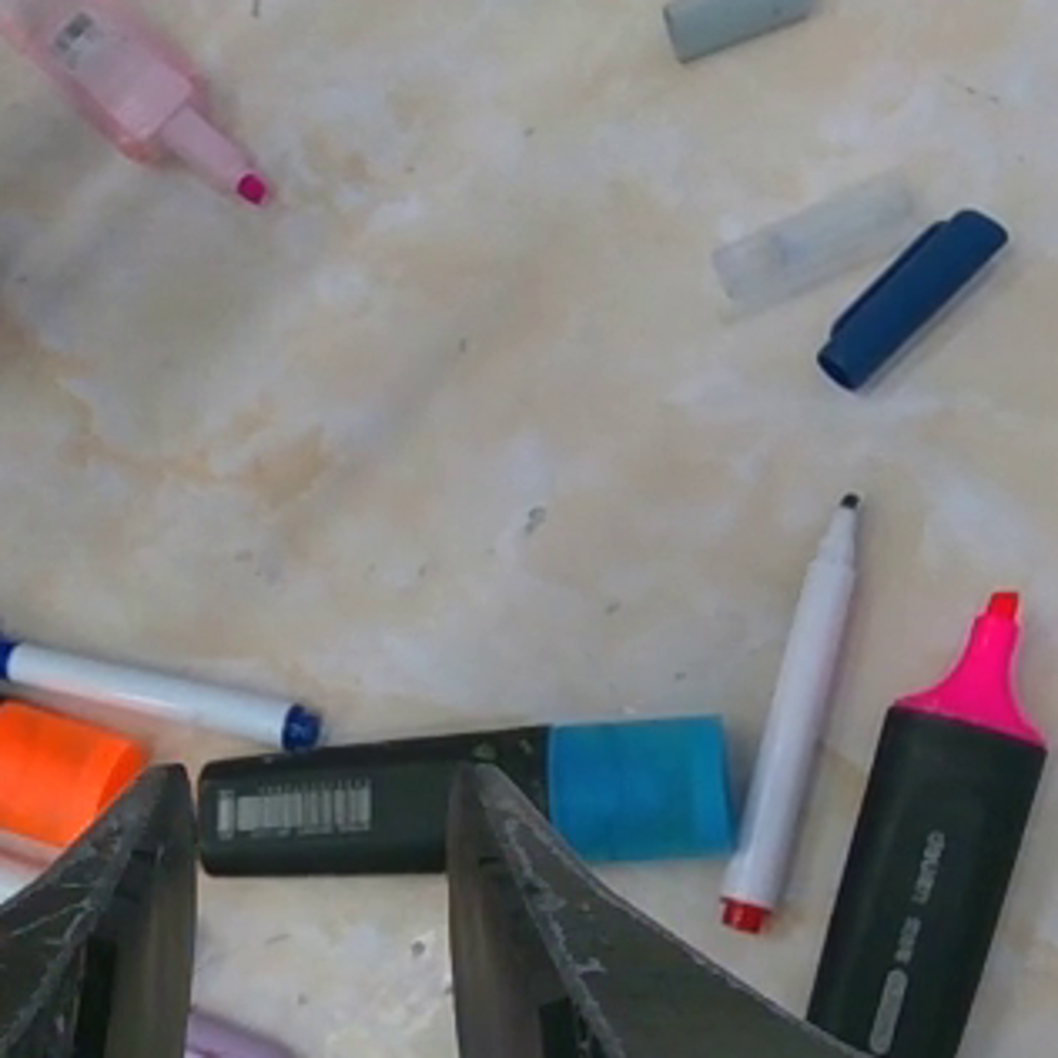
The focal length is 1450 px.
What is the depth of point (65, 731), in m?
0.31
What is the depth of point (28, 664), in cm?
31.8
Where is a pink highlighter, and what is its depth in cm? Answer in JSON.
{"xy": [118, 71], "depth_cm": 35.2}
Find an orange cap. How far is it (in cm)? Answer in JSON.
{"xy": [51, 768], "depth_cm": 30.2}
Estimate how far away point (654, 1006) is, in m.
0.09
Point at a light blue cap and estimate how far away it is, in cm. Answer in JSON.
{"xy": [641, 808], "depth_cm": 26.5}
